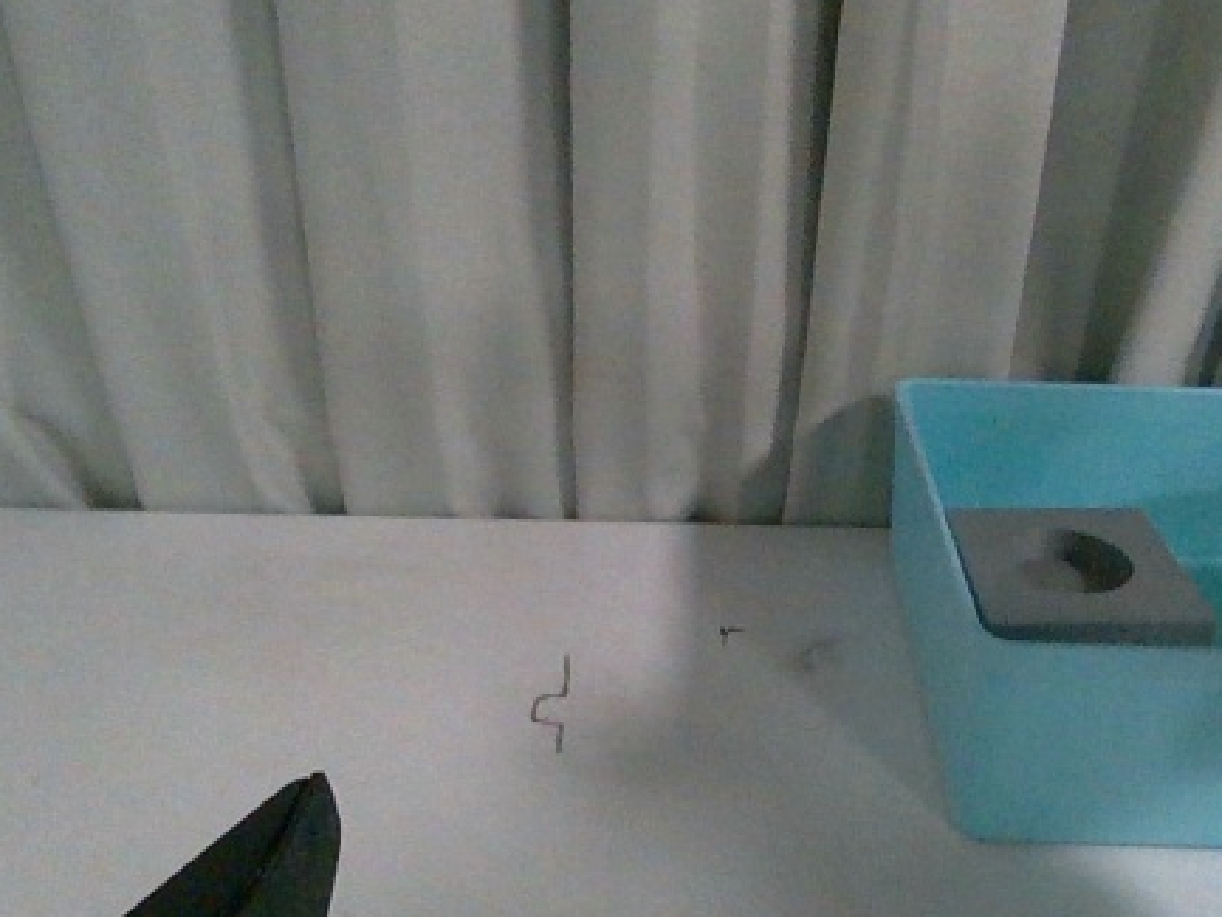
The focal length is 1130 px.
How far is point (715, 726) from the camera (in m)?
0.505
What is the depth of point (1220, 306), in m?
0.588
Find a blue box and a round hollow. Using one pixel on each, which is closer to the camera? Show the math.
Blue box: at (1135, 746), depth ≈ 40.8 cm
Round hollow: at (1068, 562), depth ≈ 49.4 cm
Depths: 40.8 < 49.4
Closer: blue box
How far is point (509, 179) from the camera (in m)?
0.539
